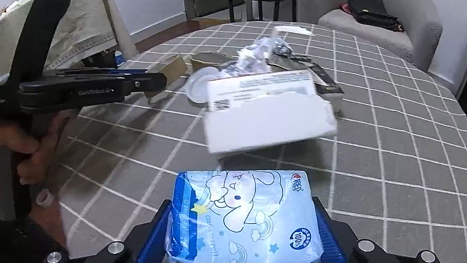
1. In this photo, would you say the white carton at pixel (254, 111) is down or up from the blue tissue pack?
up
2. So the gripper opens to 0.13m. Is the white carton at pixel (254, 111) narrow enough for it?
Yep
